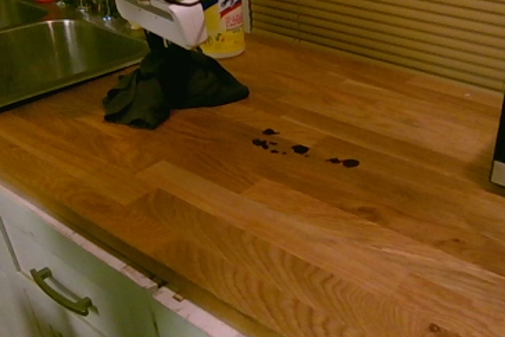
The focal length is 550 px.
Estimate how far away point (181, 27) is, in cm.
80.3
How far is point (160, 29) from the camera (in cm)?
85.9
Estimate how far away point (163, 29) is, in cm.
85.3
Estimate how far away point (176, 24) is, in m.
0.813
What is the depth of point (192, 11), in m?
0.805
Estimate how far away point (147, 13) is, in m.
0.860
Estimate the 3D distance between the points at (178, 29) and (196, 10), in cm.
4.1
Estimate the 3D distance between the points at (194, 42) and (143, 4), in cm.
11.7
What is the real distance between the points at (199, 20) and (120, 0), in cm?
18.3
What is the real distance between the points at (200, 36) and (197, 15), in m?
0.031
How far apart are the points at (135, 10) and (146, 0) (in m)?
0.069
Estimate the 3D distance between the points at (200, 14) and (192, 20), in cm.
1.7
